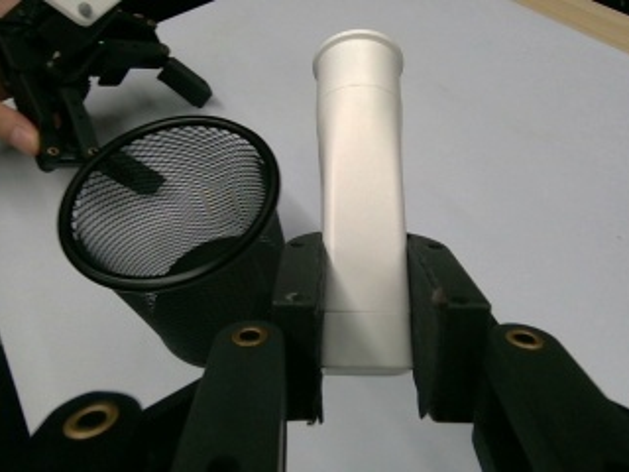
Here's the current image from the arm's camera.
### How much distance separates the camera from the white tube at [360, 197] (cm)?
The white tube at [360, 197] lies at roughly 10.7 centimetres from the camera.

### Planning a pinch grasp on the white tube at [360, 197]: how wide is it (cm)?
A grasp on the white tube at [360, 197] requires a jaw opening of about 2.0 centimetres.

